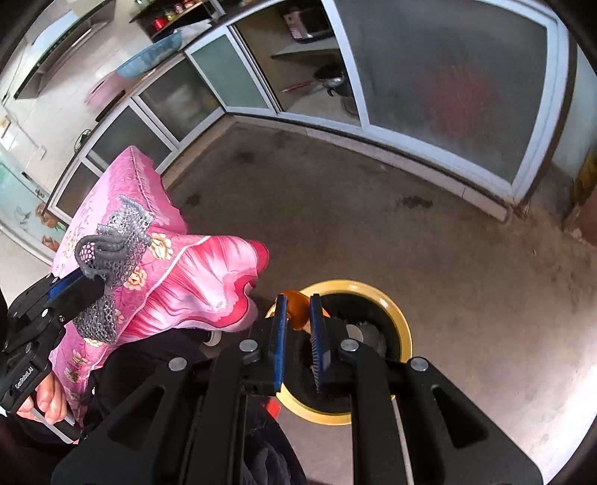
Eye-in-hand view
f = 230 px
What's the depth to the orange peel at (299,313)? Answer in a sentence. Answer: The range from the camera to the orange peel at (299,313) is 0.123 m.
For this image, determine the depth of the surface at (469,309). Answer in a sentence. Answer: The distance between the camera and the surface at (469,309) comes out to 0.507 m.
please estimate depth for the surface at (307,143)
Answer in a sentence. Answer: The surface at (307,143) appears at a camera distance of 1.089 m.
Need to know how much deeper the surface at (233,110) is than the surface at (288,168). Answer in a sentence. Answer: The surface at (233,110) is farther from the camera than the surface at (288,168) by 0.298 m.
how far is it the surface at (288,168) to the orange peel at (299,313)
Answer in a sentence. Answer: The surface at (288,168) and the orange peel at (299,313) are 0.999 m apart.
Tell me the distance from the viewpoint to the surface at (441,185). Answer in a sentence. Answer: Along the camera's viewing axis, the surface at (441,185) is 0.710 m out.
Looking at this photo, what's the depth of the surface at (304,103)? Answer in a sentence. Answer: Measured from the camera, the surface at (304,103) is 1.040 m away.
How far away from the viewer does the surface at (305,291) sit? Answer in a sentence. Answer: From the viewpoint of this photo, the surface at (305,291) is 0.435 m away.
